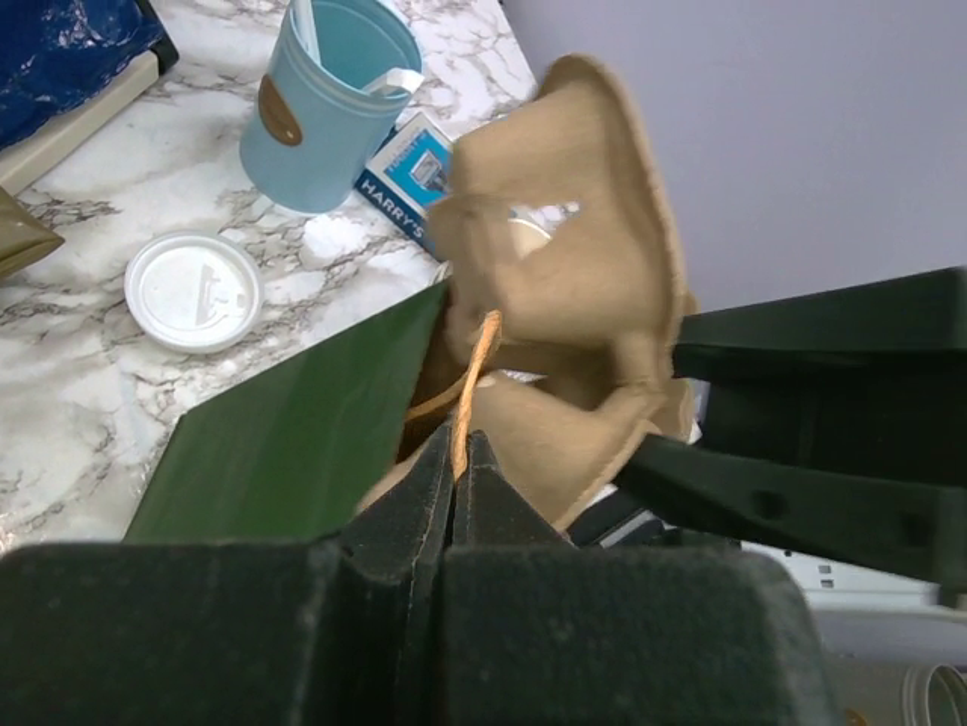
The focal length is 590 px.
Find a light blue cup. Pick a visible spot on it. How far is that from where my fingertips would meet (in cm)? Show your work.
Where the fingertips would meet: at (462, 445), depth ≈ 14.9 cm
Light blue cup: at (304, 165), depth ≈ 48.6 cm
Forward = object depth - fingertip depth = 48.6 - 14.9 = 33.7 cm
Right of the fingertips ≈ -14.5 cm
Down from the fingertips ≈ -18.7 cm
Total distance = √(forward² + right² + down²) = √(33.7² + (-14.5)² + (-18.7)²) = 41.2 cm
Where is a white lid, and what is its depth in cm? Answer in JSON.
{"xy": [192, 286], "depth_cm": 44.1}
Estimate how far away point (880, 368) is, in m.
0.16
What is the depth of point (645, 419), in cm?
16.6
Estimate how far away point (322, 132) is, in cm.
45.3
